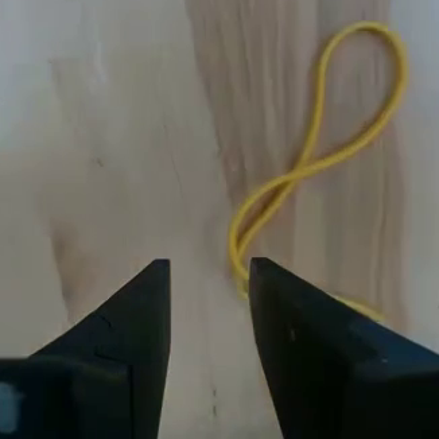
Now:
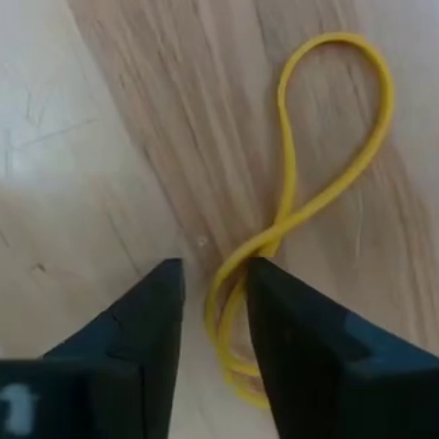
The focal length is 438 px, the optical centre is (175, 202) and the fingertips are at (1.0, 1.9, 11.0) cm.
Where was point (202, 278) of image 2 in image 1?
[230, 203]
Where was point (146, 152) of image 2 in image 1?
[207, 84]
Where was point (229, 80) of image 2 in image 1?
[285, 39]
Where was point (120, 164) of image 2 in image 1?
[184, 89]
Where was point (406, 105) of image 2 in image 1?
[408, 93]
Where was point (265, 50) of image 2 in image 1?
[318, 22]
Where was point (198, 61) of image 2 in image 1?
[265, 19]
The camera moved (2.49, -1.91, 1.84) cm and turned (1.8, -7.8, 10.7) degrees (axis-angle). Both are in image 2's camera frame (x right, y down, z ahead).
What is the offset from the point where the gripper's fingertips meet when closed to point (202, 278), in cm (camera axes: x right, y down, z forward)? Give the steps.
Same point in image 1: (230, 203)
Lens distortion: small
Corrected for the turn = (230, 203) rotated by (-1.8, 7.8, -10.7) degrees = (292, 201)
Shift in x = 292 - 202 = 90 px
Pixels from centre = 292 - 175 = 117 px
Depth = (focal length * move right - pixels from centre * move ahead) / shift = (438 * 2.49 - 117 * 1.84) / 90 = (1090.62 - 215.28) / 90 = 875.34 / 90 = 9.7 cm
Right of the camera = (x - centre x) * depth / focal length = (202 - 175) * 9.7 / 438 = 0.6 cm
Down from the camera = (y - centre y) * depth / focal length = (278 - 202) * 9.7 / 438 = 1.7 cm
From the fingertips = (right, down, depth) - fingertips = (0.6, 1.7, 9.7) - (1.0, 1.9, 11.0) = (-0.4, -0.2, -1.3) cm
Would the fingertips close on that exact spot? yes
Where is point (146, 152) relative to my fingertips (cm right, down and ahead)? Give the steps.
Same point in image 1: (207, 84)
Lens distortion: small
Corrected for the turn = (207, 84) rotated by (-1.8, 7.8, -10.7) degrees = (245, 87)
Shift in x = 245 - 146 = 99 px
Pixels from centre = 245 - 175 = 70 px
Depth = (focal length * move right - pixels from centre * move ahead) / shift = (438 * 2.49 - 70 * 1.84) / 99 = (1090.62 - 128.8) / 99 = 961.82 / 99 = 9.7 cm
Right of the camera = (x - centre x) * depth / focal length = (146 - 175) * 9.7 / 438 = -0.6 cm
Down from the camera = (y - centre y) * depth / focal length = (152 - 202) * 9.7 / 438 = -1.1 cm
From the fingertips = (right, down, depth) - fingertips = (-0.6, -1.1, 9.7) - (1.0, 1.9, 11.0) = (-1.6, -3.0, -1.3) cm
Would the fingertips close on that exact spot? no
